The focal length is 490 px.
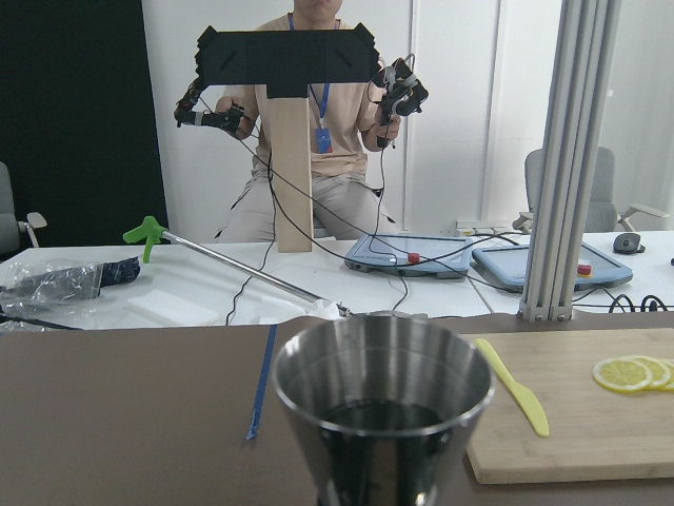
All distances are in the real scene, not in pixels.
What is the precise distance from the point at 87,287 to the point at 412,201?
1.960m

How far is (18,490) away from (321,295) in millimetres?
680

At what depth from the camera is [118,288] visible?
1.118m

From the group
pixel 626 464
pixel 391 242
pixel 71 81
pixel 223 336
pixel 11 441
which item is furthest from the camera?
pixel 71 81

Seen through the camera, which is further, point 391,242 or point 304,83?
point 391,242

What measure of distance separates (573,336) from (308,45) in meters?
0.878

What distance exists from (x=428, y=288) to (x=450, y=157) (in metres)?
1.683

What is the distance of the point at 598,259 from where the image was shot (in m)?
1.141

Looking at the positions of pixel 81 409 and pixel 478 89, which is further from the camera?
pixel 478 89

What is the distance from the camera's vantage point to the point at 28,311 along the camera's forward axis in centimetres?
91.9

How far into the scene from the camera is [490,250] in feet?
4.001

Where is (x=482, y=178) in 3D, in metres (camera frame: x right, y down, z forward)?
(0.787, -0.417, 2.655)

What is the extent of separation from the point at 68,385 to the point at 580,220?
0.683 meters

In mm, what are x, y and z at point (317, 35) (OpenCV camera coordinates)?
(-47, -516, 1148)

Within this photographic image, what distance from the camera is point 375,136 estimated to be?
62.58 inches

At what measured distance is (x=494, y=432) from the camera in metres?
0.473

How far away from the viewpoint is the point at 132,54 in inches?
88.33

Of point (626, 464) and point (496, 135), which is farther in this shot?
point (496, 135)

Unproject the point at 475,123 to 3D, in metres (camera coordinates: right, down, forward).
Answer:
(0.718, -0.686, 2.552)

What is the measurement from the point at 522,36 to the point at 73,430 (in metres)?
2.574

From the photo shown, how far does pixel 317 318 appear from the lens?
714 millimetres

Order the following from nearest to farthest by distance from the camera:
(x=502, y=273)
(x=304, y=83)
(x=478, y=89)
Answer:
(x=502, y=273)
(x=304, y=83)
(x=478, y=89)

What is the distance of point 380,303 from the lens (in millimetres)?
1017
